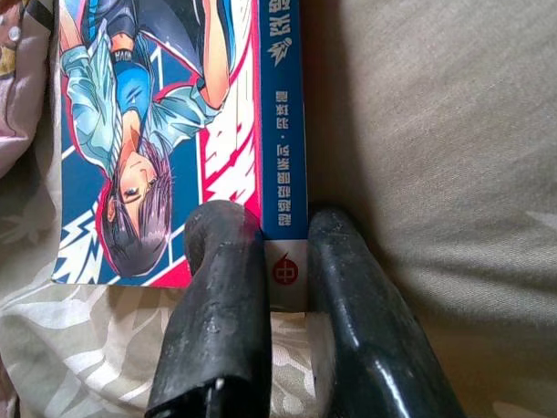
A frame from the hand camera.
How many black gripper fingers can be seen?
Two
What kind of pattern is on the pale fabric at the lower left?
A camouflage-like pattern
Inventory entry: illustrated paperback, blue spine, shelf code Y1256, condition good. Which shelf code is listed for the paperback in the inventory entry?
The shelf code listed is Y1256.
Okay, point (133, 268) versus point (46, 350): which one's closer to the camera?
point (133, 268)
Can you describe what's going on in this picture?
Two black gripper fingers reach in from the bottom of the view, one on each side of a comic-style book's spine. The book appears upside down, with an illustrated character on its cover and a blue spine with Chinese characters. It rests on rumpled fabric, some of it tan and some with a pale camouflage-like pattern.
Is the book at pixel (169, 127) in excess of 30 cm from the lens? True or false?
false
